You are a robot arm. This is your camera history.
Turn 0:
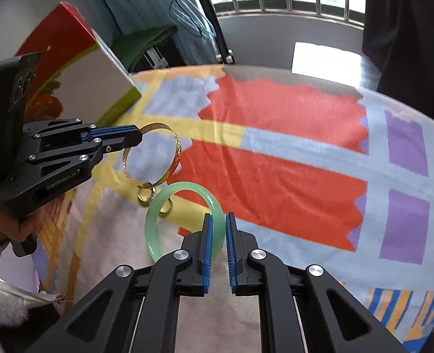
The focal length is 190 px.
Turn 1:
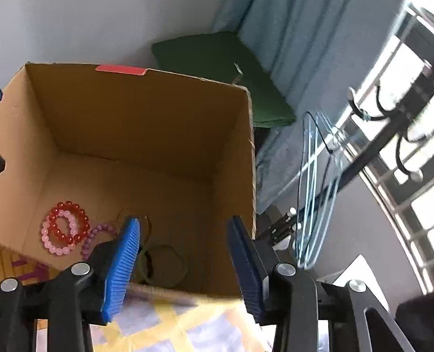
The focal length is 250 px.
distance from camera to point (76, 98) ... 29 centimeters
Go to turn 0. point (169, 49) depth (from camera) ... 68 centimeters
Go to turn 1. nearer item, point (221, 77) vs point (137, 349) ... point (137, 349)
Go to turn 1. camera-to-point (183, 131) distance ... 35 centimeters
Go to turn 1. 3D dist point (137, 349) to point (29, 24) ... 88 centimeters
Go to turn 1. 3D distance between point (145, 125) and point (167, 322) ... 29 centimeters
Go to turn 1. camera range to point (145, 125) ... 34 centimeters
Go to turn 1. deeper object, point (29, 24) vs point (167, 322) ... point (29, 24)
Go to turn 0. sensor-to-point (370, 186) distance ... 12 centimeters
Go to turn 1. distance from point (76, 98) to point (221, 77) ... 57 centimeters
